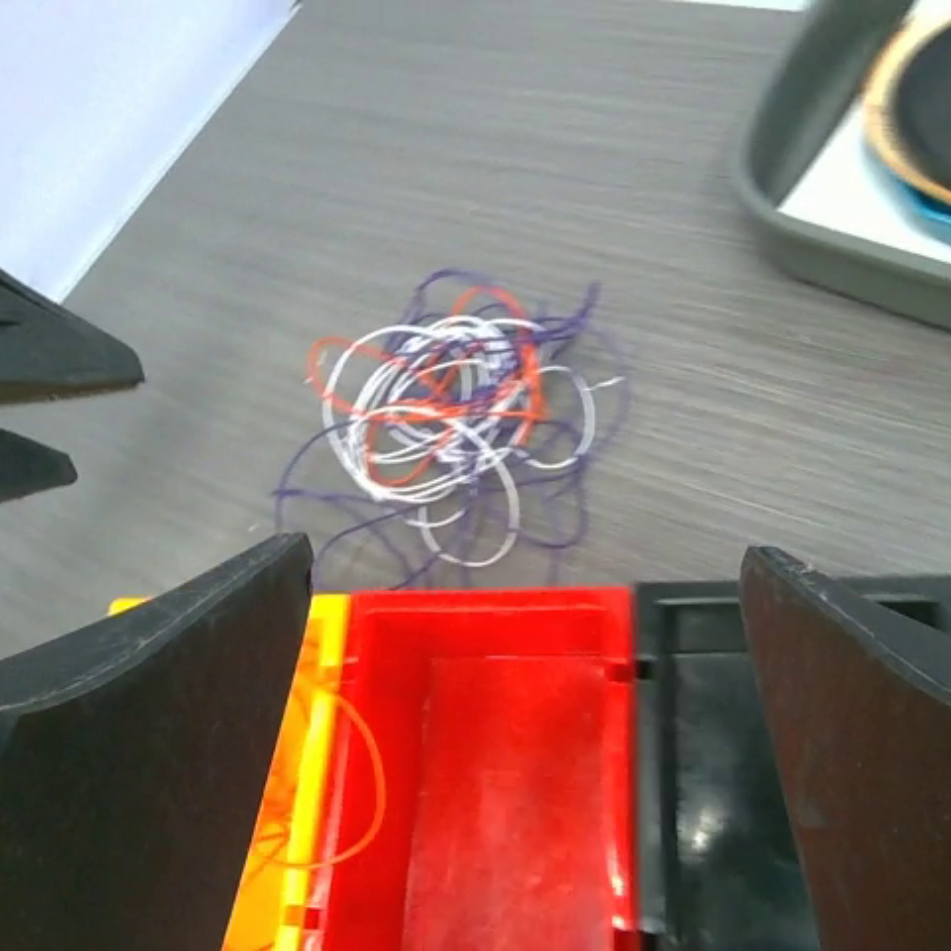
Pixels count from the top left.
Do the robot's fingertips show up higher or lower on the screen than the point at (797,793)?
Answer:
higher
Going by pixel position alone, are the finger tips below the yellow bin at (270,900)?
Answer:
no
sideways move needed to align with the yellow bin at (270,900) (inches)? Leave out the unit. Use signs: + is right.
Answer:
-3.8
